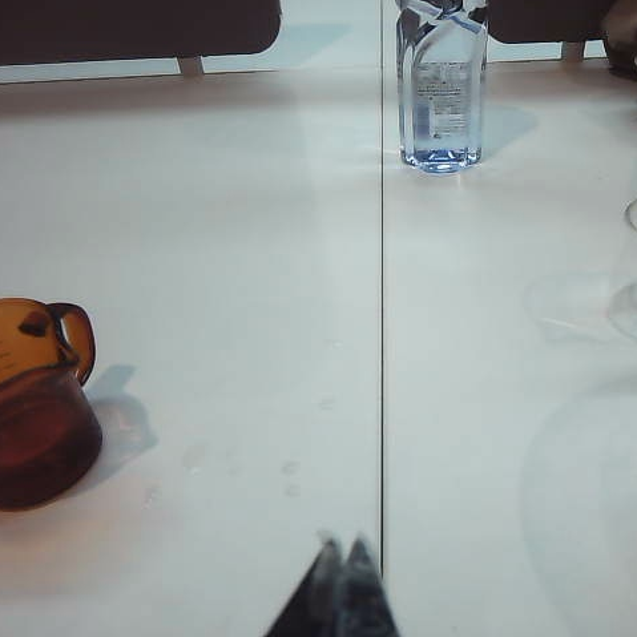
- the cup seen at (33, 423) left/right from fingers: left: 12.7 centimetres
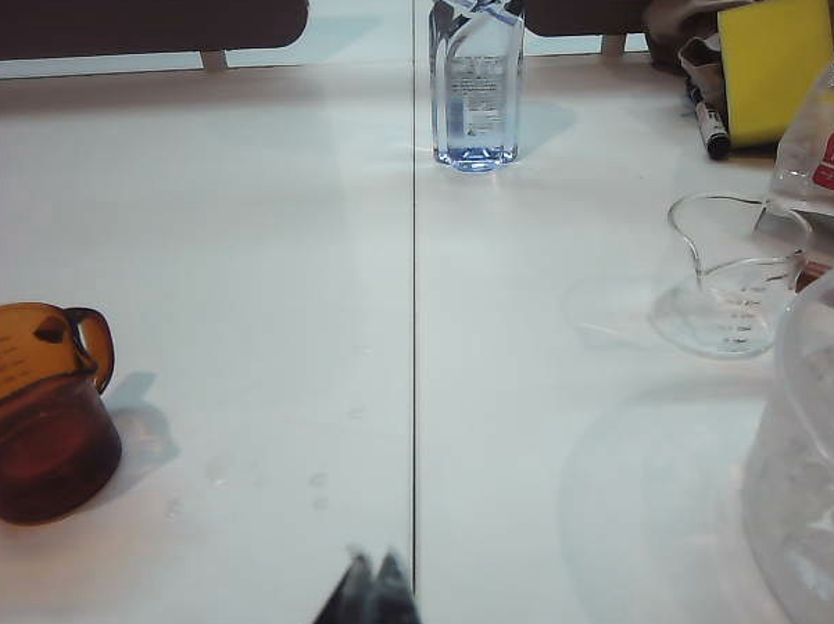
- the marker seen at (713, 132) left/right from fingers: right: 19.7 centimetres
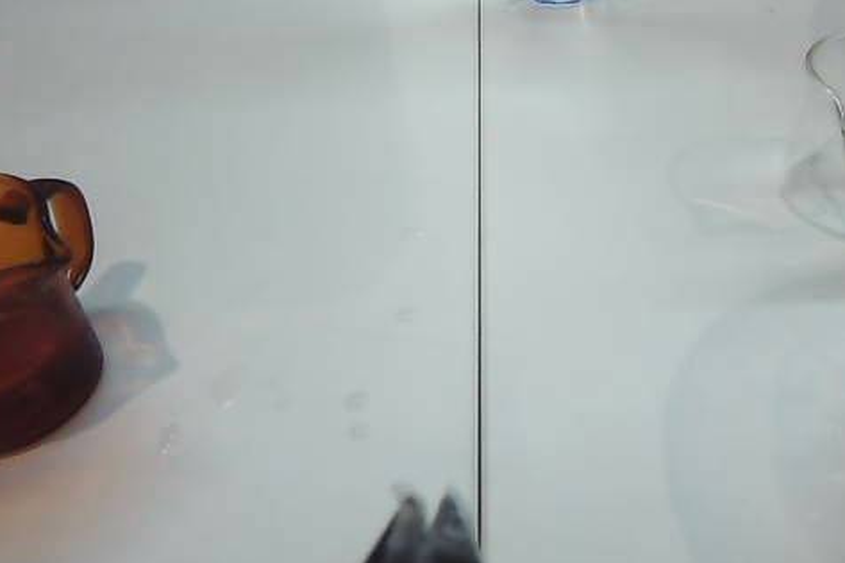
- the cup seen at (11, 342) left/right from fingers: left: 12.7 centimetres
